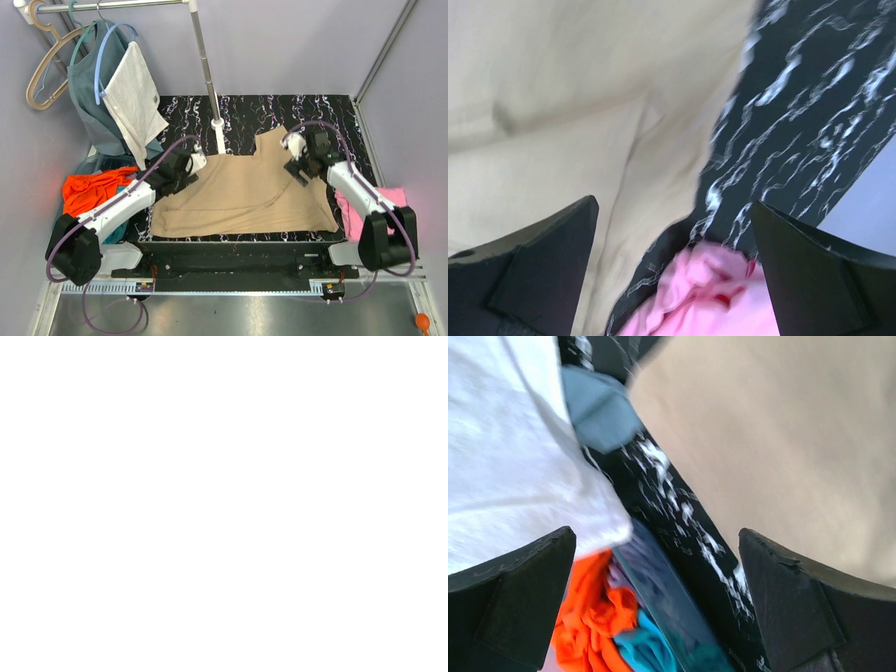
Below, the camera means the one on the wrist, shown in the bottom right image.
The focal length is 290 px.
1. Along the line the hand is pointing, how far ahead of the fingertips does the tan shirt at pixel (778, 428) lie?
About 8.6 centimeters.
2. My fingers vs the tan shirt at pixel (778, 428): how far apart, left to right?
8.4 centimeters right.
